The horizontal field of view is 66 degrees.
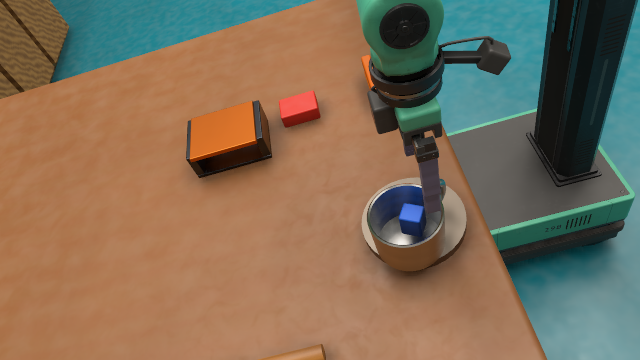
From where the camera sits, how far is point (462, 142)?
1.55m

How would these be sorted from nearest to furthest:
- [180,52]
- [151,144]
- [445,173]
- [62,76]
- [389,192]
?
[389,192] → [445,173] → [151,144] → [180,52] → [62,76]

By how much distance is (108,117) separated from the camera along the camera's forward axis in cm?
108.6

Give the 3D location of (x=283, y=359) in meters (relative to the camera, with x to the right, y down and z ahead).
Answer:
(-0.046, 0.228, 0.631)

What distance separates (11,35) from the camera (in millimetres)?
2558

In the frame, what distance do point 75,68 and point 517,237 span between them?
2.62 m

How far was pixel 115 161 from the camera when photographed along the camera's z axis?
38.90 inches

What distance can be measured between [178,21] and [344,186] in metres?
2.50

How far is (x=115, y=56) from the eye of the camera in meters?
2.87

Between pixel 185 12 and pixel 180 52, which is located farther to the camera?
pixel 185 12

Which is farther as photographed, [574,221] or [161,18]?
[161,18]

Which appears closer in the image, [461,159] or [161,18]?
[461,159]

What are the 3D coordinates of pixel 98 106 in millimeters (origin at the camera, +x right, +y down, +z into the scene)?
(-500, -166, 1122)

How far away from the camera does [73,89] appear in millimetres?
1192

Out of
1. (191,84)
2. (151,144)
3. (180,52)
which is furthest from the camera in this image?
(180,52)

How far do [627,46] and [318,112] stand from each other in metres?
1.65

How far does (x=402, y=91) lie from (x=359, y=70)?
1.784 ft

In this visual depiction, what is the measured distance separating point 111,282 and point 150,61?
592mm

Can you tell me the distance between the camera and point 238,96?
3.344ft

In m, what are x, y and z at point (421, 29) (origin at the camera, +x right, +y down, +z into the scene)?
(0.082, -0.122, 0.402)

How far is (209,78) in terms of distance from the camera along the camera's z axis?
42.64 inches

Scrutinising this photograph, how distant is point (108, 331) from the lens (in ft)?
2.45

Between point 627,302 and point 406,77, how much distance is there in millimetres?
1282
